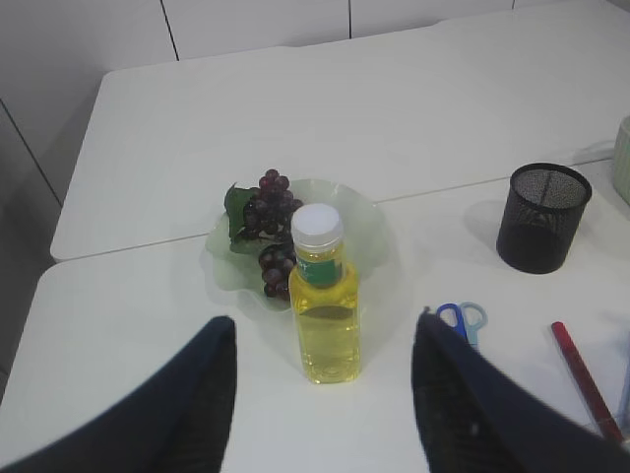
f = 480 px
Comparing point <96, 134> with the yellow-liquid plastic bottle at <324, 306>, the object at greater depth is point <96, 134>.
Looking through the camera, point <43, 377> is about 526 mm away.
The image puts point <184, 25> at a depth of 1042 mm.
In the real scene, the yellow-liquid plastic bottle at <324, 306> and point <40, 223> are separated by 1189 mm, point to point.
